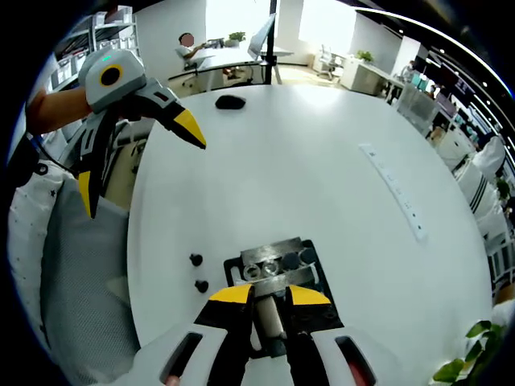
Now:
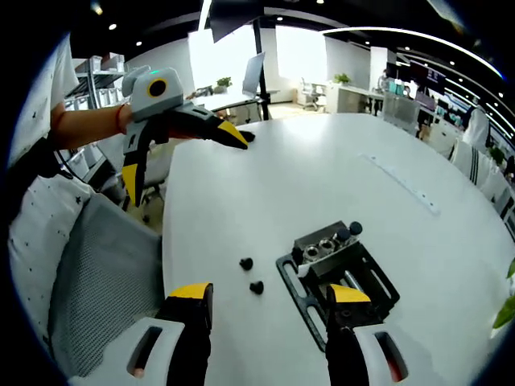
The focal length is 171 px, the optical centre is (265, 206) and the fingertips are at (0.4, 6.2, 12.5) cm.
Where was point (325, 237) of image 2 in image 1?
[272, 256]
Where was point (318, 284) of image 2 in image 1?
[254, 303]
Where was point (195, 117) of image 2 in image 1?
[155, 104]
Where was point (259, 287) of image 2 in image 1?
[203, 286]
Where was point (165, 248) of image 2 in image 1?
[130, 229]
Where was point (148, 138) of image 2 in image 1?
[107, 131]
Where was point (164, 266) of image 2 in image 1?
[128, 250]
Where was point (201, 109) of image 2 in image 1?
[164, 92]
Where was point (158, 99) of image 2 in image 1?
[112, 87]
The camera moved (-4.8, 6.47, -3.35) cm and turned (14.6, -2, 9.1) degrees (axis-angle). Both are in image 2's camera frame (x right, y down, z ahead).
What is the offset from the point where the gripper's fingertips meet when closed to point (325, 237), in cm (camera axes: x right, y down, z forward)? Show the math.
Same point in image 1: (272, 256)
Lens distortion: small
With the camera's turn undone = (272, 256) rotated by (-14.6, 2, -9.1) degrees = (292, 306)
Shift in y = 306 − 237 = 69 px
Pixels from centre = 306 − 206 = 100 px
Depth = (focal length × move down − pixels from centre × move ahead) ÷ shift = (171 × 6.47 − 100 × (-3.35)) ÷ 69 = (1106.37 − (-335)) ÷ 69 = 1441.37 ÷ 69 = 20.9 cm
Right of the camera ≈ 7.7 cm
Down from the camera ≈ 4.0 cm
Offset = (right, down, depth) − fingertips = (7.7, 4.0, 20.9) − (0.4, 6.2, 12.5) = (7.3, -2.2, 8.4) cm
Is that point where the fingertips would close? no
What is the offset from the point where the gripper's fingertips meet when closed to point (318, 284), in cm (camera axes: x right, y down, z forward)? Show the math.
Same point in image 1: (254, 303)
Lens distortion: large, but it has little effect on this depth
With the camera's turn undone = (254, 303) rotated by (-14.6, 2, -9.1) degrees = (281, 372)
Shift in y = 372 − 284 = 88 px
Pixels from centre = 372 − 206 = 166 px
Depth = (focal length × move down − pixels from centre × move ahead) ÷ shift = (171 × 6.47 − 166 × (-3.35)) ÷ 88 = (1106.37 − (-556.1)) ÷ 88 = 1662.47 ÷ 88 = 18.9 cm
Right of the camera ≈ 6.5 cm
Down from the camera ≈ 9.5 cm
Offset = (right, down, depth) − fingertips = (6.5, 9.5, 18.9) − (0.4, 6.2, 12.5) = (6.1, 3.3, 6.4) cm
Is that point where the fingertips would close? no
